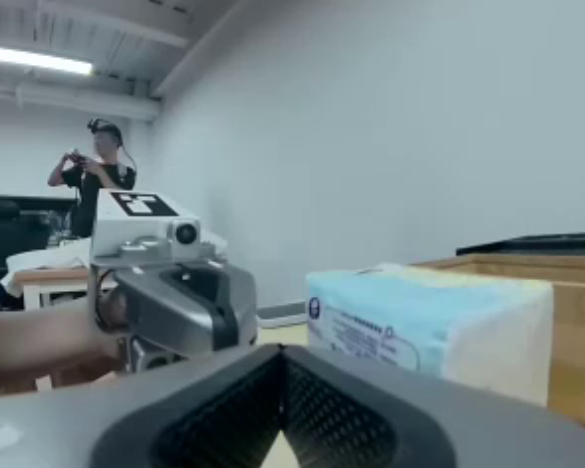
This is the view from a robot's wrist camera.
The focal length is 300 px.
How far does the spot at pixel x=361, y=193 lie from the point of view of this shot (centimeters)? approx. 145.7 centimeters
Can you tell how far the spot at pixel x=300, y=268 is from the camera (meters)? approx. 1.794 meters
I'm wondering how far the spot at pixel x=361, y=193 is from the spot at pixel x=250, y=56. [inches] approx. 55.1 inches
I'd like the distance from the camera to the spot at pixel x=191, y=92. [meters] approx. 2.679 meters
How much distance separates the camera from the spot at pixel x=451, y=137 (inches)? approx. 44.2 inches
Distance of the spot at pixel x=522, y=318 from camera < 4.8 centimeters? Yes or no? no
